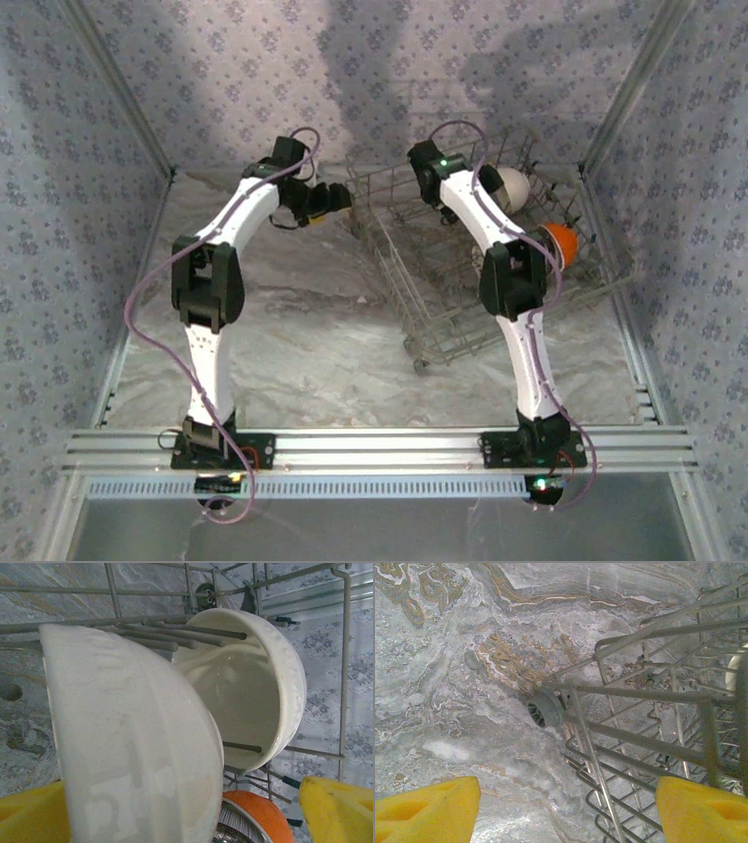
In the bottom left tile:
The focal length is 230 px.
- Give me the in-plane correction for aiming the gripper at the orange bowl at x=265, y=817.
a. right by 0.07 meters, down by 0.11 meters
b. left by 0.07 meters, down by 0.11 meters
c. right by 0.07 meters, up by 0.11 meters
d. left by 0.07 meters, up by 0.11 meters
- a
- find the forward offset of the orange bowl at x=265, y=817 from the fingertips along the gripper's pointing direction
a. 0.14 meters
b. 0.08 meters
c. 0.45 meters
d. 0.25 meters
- b
